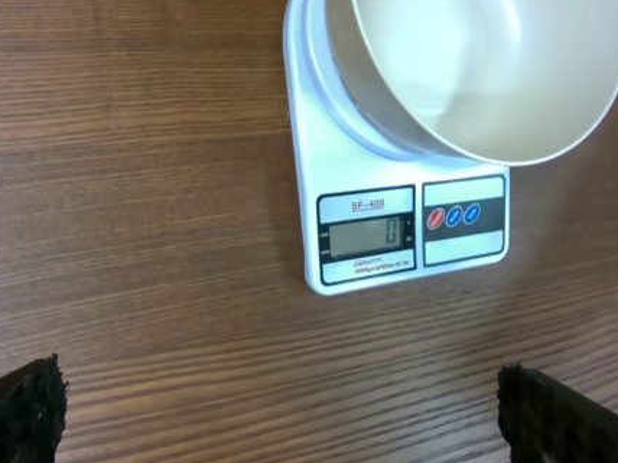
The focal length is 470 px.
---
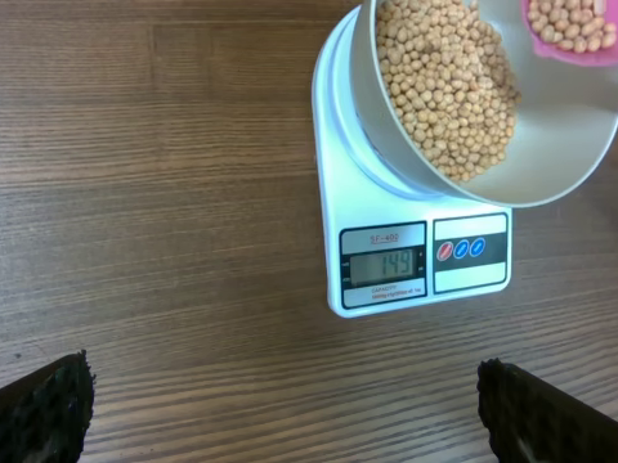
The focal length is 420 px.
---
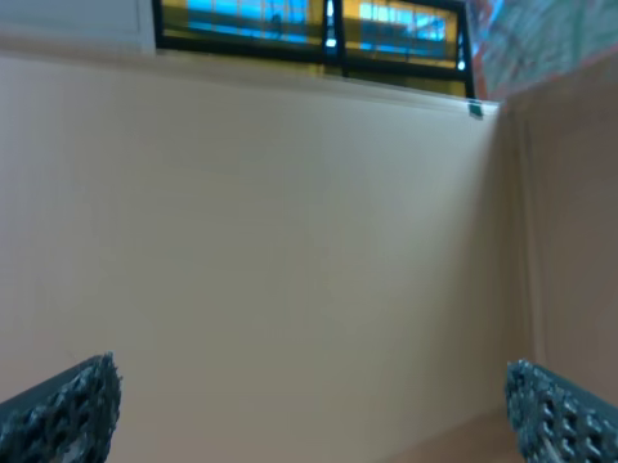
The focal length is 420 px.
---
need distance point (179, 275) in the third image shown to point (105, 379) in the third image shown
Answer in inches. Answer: They're about 23.0 inches apart.
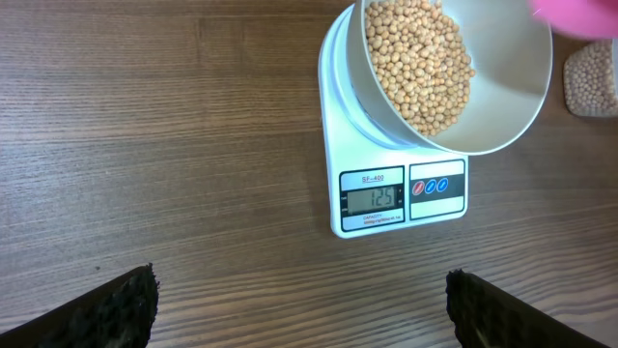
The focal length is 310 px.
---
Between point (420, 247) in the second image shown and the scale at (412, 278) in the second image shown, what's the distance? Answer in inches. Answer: About 0.9 inches.
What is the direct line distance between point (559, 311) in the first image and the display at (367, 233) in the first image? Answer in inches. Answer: It comes to 7.5 inches.
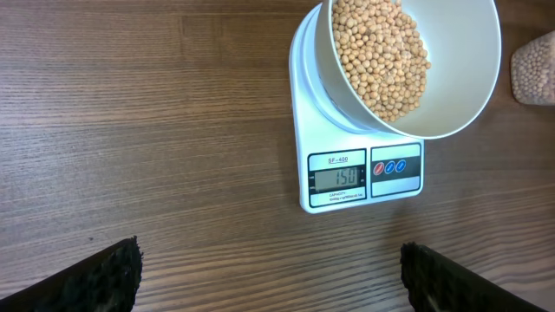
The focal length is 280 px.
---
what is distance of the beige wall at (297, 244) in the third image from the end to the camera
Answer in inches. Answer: About 29.7 inches.
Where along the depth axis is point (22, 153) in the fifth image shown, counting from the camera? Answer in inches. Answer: Roughly 8.9 inches from the viewpoint.
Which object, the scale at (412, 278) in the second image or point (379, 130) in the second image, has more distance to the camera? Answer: The scale at (412, 278) in the second image, I'd say.
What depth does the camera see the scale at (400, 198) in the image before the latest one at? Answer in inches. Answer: About 11.7 inches from the camera.
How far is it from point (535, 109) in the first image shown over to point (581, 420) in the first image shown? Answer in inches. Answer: Roughly 9.2 inches in a straight line.
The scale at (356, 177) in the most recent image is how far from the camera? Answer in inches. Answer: Depth: 11.6 inches.
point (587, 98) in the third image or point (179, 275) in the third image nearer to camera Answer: Going with point (179, 275) in the third image.
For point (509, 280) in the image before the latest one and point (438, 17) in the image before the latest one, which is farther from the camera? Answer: The farther one is point (509, 280) in the image before the latest one.
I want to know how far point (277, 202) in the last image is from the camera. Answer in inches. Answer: Somewhere near 11.3 inches.
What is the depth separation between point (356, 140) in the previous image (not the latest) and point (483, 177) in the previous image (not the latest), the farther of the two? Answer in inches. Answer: Looks like 2.9 inches.
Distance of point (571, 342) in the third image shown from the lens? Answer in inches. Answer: 38.3 inches from the camera.
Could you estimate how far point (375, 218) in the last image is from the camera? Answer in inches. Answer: 12.6 inches, roughly.
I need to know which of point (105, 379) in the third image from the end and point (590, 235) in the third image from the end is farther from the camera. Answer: Point (590, 235) in the third image from the end is deeper.
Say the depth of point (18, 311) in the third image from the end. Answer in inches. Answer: It's 21.8 inches away.
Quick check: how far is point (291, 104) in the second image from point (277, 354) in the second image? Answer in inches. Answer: Around 6.7 inches.
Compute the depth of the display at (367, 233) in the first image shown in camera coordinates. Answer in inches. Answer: 11.3 inches from the camera.
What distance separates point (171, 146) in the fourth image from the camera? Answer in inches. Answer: Maybe 10.0 inches.
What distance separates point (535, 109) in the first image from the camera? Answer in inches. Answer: 10.6 inches or so.
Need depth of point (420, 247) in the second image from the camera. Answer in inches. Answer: It's roughly 11.7 inches from the lens.
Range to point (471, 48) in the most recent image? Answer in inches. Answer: 10.2 inches from the camera.
